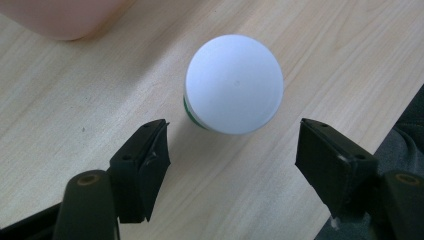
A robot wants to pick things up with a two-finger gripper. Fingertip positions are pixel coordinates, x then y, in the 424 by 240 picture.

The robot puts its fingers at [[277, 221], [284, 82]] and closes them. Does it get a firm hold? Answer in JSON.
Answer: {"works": false, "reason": "slips"}

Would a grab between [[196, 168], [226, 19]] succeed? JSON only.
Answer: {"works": true}

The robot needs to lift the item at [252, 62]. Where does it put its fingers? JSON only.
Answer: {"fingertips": [[188, 42], [250, 143]]}

